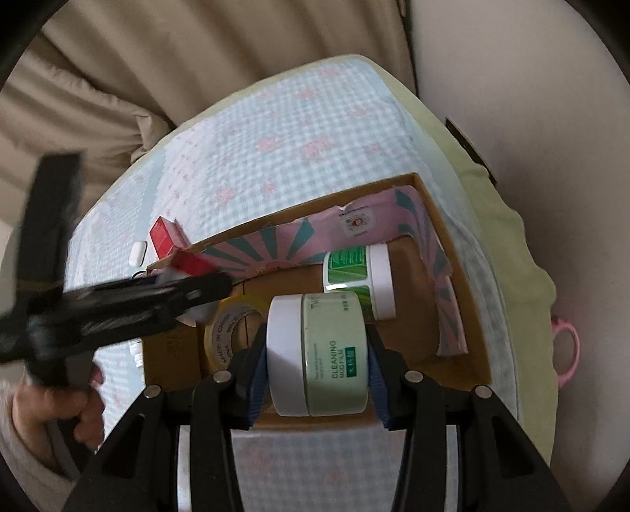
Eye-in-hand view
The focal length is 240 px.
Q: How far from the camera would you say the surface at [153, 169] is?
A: Close to 0.512 m.
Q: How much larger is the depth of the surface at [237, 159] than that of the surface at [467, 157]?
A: Something like 0.111 m.
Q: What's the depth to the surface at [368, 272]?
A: Depth: 0.181 m.
